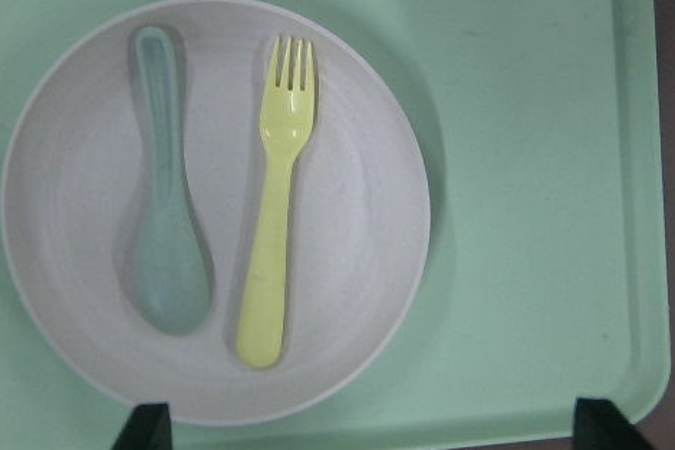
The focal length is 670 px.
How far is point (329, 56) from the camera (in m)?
0.310
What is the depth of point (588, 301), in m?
0.340
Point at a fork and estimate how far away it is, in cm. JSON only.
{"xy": [289, 98], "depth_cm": 31.8}
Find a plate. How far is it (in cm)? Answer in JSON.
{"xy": [72, 190], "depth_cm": 32.5}
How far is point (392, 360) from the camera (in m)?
0.342
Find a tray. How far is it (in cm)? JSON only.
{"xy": [499, 7], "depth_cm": 32.3}
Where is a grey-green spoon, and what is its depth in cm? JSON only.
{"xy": [170, 273], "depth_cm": 33.1}
